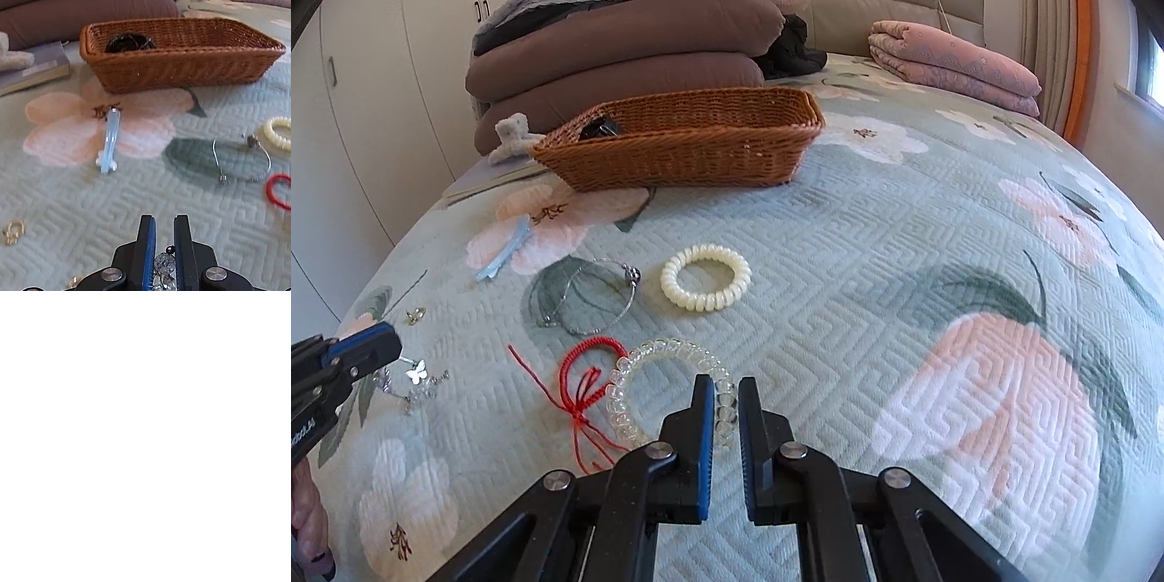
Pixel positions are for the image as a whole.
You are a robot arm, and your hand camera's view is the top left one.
- Compute the depth of the gold earring at pixel (14, 232) in camera coordinates. Report lengths in cm.
- 18.5 cm
- Which is the more faraway one, the pale blue hair clip at pixel (111, 141) or the wicker basket at pixel (185, 69)?
- the wicker basket
- Measure how much further back the point at (243, 177) is relative to the silver butterfly at pixel (162, 274). Report lengths in cm.
- 6.8 cm
- distance the point at (77, 80) and the pale blue hair clip at pixel (111, 141)
Report lengths in cm.
- 17.6 cm
- Estimate how far from the lens the point at (75, 264) is. Report lengths in cm.
- 16.8 cm
- Work out how far the point at (83, 287) is from the camera's viewpoint. Report lengths in cm.
- 6.5 cm
